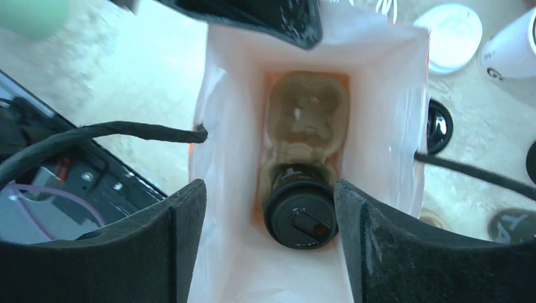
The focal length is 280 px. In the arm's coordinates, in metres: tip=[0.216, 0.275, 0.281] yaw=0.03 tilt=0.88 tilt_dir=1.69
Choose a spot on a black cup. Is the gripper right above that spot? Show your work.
Black cup: at (300, 219)
Spot straight below the gripper: (288, 165)
Gap right in the image ≈ 0.014 m
Gap up in the image ≈ -0.057 m
Image right, in the arm's axes = (cos(yaw), sin(yaw)) = (cos(0.03), sin(0.03)) = (1.000, 0.030)
Image up, in the arm's axes = (-sin(yaw), cos(yaw)) = (-0.030, 1.000)
Move = gap right × image right + gap up × image up = 0.014 × (1.000, 0.030) + (-0.057) × (-0.030, 1.000) = (0.016, -0.057) m
Goal = tip + move = (0.216, 0.275) + (0.016, -0.057) = (0.232, 0.218) m
Distance to move = √(0.016² + (-0.057)²) = 0.059 m
Lined up (within 0.02 m)? 0.059 ≥ 0.02, so no
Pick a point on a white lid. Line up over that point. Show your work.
White lid: at (451, 21)
Spot straight below the gripper: (288, 165)
Gap right in the image ≈ 0.213 m
Gap up in the image ≈ 0.188 m
Image right, in the arm's axes = (cos(yaw), sin(yaw)) = (cos(0.03), sin(0.03)) = (1.000, 0.030)
Image up, in the arm's axes = (-sin(yaw), cos(yaw)) = (-0.030, 1.000)
Move = gap right × image right + gap up × image up = 0.213 × (1.000, 0.030) + 0.188 × (-0.030, 1.000) = (0.207, 0.194) m
Goal = tip + move = (0.216, 0.275) + (0.207, 0.194) = (0.423, 0.469) m
Distance to move = √(0.207² + 0.194²) = 0.284 m
Lined up before moving (within 0.02 m)? 0.284 ≥ 0.02, so no
